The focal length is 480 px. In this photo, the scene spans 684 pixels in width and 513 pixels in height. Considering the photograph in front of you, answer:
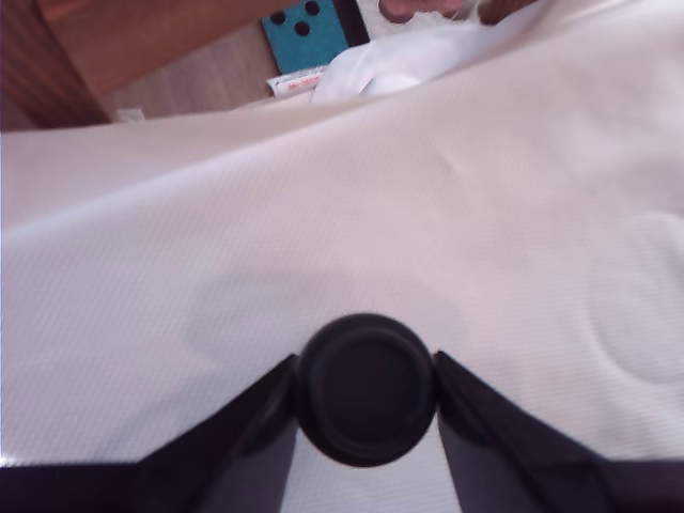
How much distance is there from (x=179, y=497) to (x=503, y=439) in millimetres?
53

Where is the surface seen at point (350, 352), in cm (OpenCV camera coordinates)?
(0.1, 2.2, 11.0)

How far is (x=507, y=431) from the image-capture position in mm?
87

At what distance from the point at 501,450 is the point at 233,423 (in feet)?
0.16

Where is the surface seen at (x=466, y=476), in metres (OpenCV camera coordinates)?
(0.025, 0.046, 0.102)

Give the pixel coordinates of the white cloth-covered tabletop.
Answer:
(321,214)

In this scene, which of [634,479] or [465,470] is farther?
[465,470]

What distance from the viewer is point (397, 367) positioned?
0.364 ft

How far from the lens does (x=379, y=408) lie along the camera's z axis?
0.11 metres

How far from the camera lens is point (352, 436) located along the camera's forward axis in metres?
0.11

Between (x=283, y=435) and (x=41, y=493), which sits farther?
(x=283, y=435)

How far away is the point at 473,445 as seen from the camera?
0.314 feet

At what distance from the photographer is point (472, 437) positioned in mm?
95

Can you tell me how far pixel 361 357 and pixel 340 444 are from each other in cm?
1.9

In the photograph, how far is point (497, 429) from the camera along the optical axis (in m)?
0.09

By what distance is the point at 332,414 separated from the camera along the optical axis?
0.354 feet

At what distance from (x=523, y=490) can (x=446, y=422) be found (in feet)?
0.13
